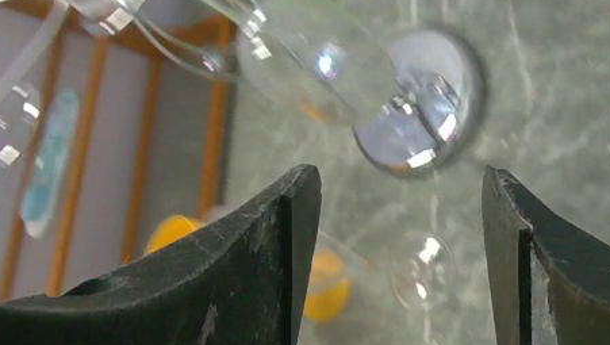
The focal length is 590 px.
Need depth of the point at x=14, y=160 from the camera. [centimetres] 79.8
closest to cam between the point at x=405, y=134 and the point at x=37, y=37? point at x=405, y=134
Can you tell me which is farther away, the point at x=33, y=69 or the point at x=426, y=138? point at x=33, y=69
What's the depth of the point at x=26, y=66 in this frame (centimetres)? 81.2
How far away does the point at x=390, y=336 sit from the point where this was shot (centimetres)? 53.1
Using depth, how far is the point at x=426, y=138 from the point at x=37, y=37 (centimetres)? 55.7
